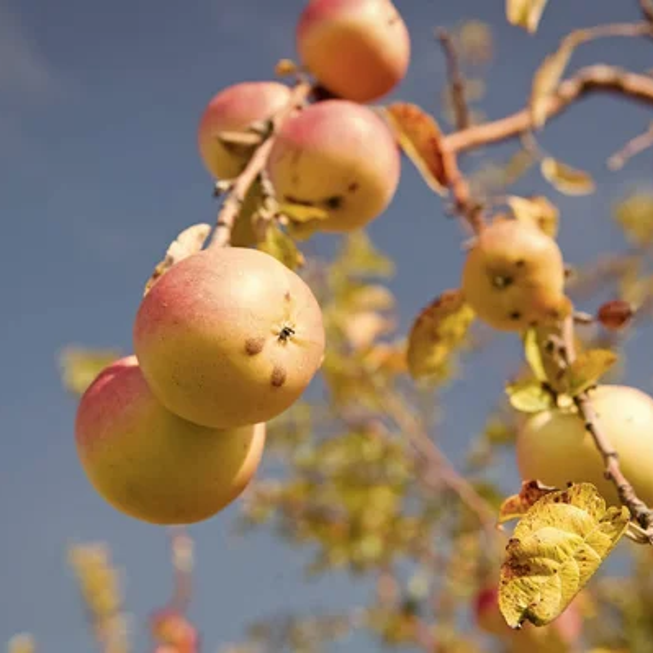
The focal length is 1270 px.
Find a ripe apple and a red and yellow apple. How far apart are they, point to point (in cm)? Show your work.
Ripe apple: at (229, 337), depth ≈ 46.1 cm
Red and yellow apple: at (159, 452), depth ≈ 49.8 cm
Offset in the image plane ≈ 5.4 cm
Depth offset = 49.8 - 46.1 = 3.7 cm
Straight-line distance = sqrt(offset in the image plane^2 + depth offset^2) = sqrt(5.4^2 + 3.7^2) = 6.5 cm
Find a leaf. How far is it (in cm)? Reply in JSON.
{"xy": [557, 552], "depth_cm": 43.5}
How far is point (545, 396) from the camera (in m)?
0.568
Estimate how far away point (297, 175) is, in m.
0.598
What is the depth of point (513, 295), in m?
0.612
